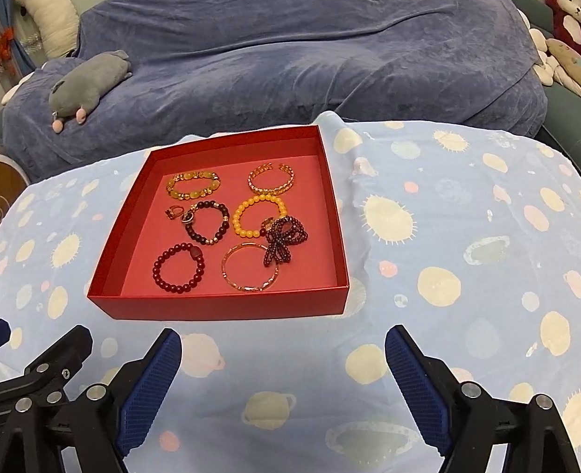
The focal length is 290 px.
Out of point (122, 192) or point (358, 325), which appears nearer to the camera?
point (358, 325)

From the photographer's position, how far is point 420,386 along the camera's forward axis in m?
0.077

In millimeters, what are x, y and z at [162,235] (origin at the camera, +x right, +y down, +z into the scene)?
(-157, -2, 330)

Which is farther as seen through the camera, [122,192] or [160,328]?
[122,192]

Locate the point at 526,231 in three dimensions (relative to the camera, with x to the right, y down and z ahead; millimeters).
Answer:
(306, -13, 282)

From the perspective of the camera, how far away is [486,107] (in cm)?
76.0

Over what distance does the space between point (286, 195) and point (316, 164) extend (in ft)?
0.228

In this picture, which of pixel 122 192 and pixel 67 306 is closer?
pixel 67 306

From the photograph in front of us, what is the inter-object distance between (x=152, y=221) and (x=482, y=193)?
1.449 ft

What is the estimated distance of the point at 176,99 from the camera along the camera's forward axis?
0.807 m

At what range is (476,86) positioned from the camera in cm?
73.7

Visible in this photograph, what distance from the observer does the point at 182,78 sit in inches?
34.53

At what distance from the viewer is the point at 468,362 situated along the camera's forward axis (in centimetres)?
20.2

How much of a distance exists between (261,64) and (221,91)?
0.543 ft

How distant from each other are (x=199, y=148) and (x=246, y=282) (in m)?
0.214

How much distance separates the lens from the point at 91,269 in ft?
1.011

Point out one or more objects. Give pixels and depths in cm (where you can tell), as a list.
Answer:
- red tray (115, 250): 27.9 cm
- orange bead bracelet (260, 216)
- dark red bead bracelet (178, 267)
- thin gold bangle (250, 267)

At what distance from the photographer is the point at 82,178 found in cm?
45.6
